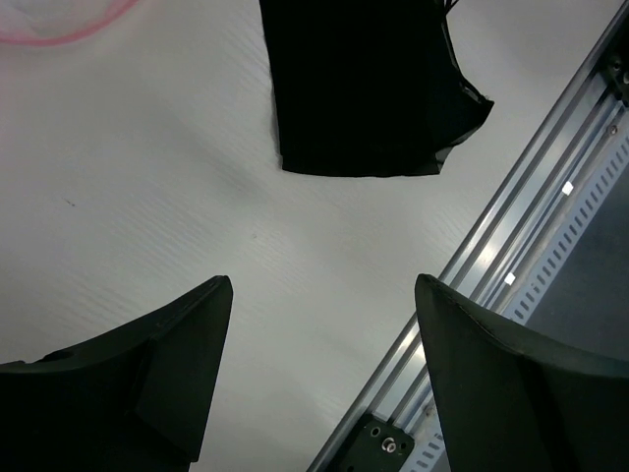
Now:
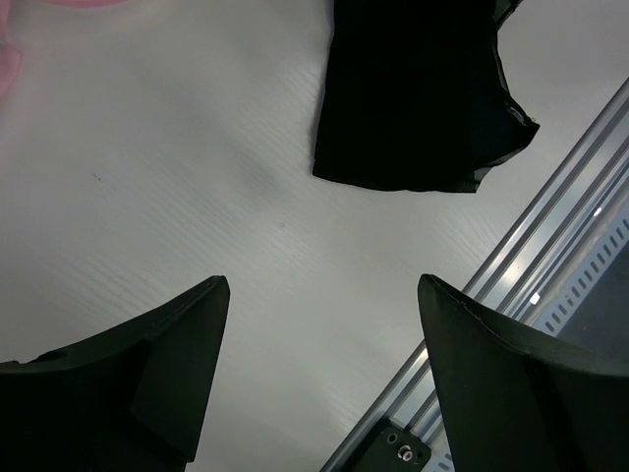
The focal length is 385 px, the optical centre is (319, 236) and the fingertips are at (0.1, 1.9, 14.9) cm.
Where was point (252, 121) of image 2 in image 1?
[216, 123]
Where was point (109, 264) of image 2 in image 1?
[87, 285]
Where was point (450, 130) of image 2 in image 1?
[409, 113]
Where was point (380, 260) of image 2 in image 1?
[356, 251]
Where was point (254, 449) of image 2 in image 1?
[242, 453]
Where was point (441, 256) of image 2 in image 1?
[414, 241]
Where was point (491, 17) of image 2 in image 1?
[435, 3]
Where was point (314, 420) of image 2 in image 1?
[298, 420]
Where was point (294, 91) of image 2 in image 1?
[249, 88]
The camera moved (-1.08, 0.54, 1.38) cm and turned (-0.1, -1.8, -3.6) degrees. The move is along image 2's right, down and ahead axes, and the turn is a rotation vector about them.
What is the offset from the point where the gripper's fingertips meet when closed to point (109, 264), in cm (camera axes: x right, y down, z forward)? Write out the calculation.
Same point in image 1: (87, 285)
Lens distortion: small
With the camera's turn undone = (87, 285) rotated by (0.1, 1.8, 3.6) degrees = (101, 269)
Parallax in x = 101 − 109 = -8 px, too small to triangulate
Depth ≈ 23.4 cm
Right of the camera = (x − centre x) × depth ÷ focal length = (109 − 319) × 23.4 ÷ 385 = -12.8 cm
Down from the camera = (y − centre y) × depth ÷ focal length = (264 − 236) × 23.4 ÷ 385 = 1.7 cm
Offset = (right, down, depth) − fingertips = (-12.8, 1.7, 23.4) − (0.1, 1.9, 14.9) = (-12.9, -0.2, 8.5) cm
Would closing now pinch that exact spot? no
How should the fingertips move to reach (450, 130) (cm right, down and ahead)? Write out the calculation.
Same point in image 1: (409, 113)
Lens distortion: small
With the camera's turn undone = (409, 113) rotated by (0.1, 1.8, 3.6) degrees = (430, 118)
Parallax in x = 430 − 450 = -20 px
Pixels from centre = 430 − 319 = 111 px
Depth = (focal length × move right − pixels from centre × move ahead) ÷ parallax = (385 × (-1.08) − 111 × 1.38) ÷ (-20) = (-415.8 − 153.18) ÷ (-20) = -568.98 ÷ (-20) = 28.4 cm
Right of the camera = (x − centre x) × depth ÷ focal length = (450 − 319) × 28.4 ÷ 385 = 9.7 cm
Down from the camera = (y − centre y) × depth ÷ focal length = (130 − 236) × 28.4 ÷ 385 = -7.8 cm
Offset = (right, down, depth) − fingertips = (9.7, -7.8, 28.4) − (0.1, 1.9, 14.9) = (9.6, -9.7, 13.5) cm
Would closing now pinch that exact spot? no
